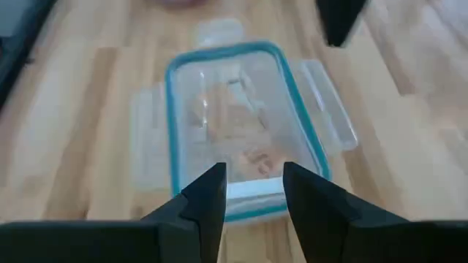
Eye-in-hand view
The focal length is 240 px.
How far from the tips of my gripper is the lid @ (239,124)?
0.169 m in a straight line.
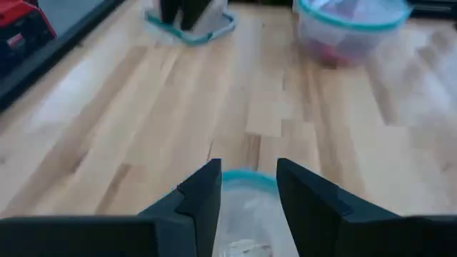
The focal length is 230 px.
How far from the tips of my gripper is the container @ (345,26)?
0.305 m in a straight line.
